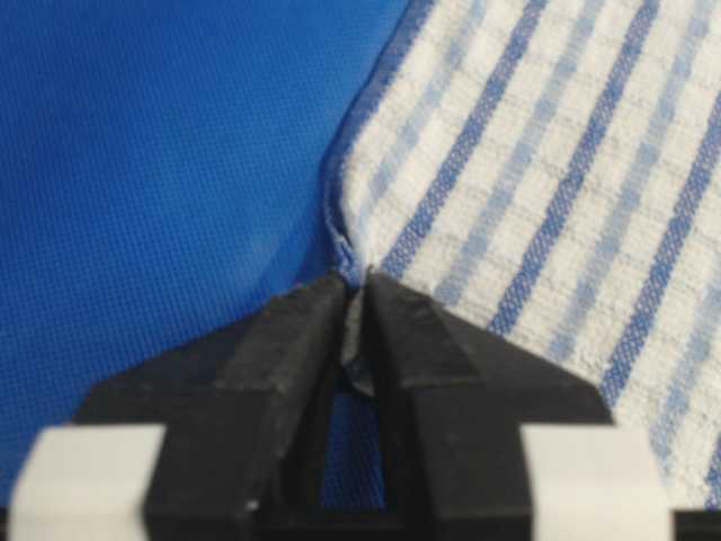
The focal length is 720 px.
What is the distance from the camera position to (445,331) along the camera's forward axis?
117 millimetres

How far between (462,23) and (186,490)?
136 mm

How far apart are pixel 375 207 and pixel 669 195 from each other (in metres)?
0.068

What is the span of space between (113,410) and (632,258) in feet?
0.383

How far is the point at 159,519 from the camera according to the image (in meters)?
0.082

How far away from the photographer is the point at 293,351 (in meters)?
0.113

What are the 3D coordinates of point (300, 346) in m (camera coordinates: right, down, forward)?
(-0.008, 0.013, 0.115)

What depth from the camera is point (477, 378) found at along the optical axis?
3.82 inches

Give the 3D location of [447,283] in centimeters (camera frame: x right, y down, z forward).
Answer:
(2.2, 0.4, 15.6)

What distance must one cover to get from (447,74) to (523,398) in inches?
3.95

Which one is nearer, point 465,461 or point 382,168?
point 465,461

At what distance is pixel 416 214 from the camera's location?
0.528ft

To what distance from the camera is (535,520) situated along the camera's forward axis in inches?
3.27

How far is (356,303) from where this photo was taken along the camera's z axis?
0.489 feet

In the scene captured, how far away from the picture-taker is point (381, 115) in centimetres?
16.3

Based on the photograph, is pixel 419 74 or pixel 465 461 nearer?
pixel 465 461

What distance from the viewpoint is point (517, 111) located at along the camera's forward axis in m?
0.170

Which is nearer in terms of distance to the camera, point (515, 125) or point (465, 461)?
point (465, 461)

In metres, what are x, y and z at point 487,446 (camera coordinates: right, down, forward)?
(0.017, 0.022, 0.088)

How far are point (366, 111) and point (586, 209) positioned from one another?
0.055 metres
